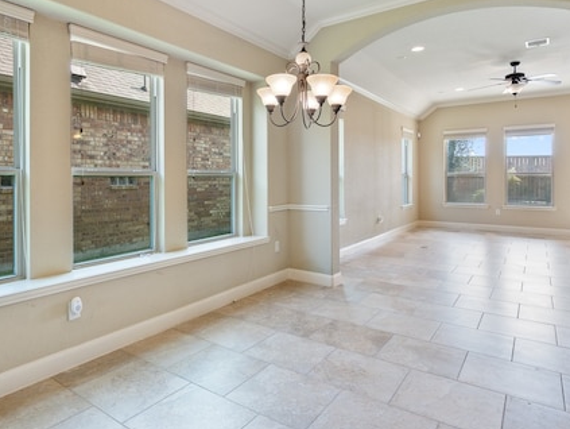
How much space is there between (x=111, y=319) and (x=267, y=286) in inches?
81.8

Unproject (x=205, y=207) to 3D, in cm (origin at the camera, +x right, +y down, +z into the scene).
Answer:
(-89, -9, 406)

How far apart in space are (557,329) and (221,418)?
120 inches

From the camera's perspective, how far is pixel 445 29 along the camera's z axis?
16.0 ft

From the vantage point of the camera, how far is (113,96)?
9.52 ft

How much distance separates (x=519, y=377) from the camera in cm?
284

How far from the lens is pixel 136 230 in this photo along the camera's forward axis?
326 cm

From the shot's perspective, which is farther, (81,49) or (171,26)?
(171,26)

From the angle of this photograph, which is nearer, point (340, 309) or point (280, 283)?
point (340, 309)

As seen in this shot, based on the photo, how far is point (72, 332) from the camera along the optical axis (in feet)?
8.35

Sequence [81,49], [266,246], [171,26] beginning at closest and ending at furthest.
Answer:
1. [81,49]
2. [171,26]
3. [266,246]

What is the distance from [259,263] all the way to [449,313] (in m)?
1.94

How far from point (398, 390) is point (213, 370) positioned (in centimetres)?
118

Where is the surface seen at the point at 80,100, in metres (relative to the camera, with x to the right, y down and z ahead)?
(-1.58, -0.87, 2.64)

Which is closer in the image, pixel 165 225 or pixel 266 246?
pixel 165 225

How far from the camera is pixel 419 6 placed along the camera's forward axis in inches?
148

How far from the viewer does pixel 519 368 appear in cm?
296

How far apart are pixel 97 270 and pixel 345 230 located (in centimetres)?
459

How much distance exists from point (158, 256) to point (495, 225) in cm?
871

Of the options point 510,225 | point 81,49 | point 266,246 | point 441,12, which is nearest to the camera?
point 81,49

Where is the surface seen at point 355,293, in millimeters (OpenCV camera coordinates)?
(742, 862, 4522)

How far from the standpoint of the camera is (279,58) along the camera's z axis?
446 centimetres

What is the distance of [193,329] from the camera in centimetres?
329
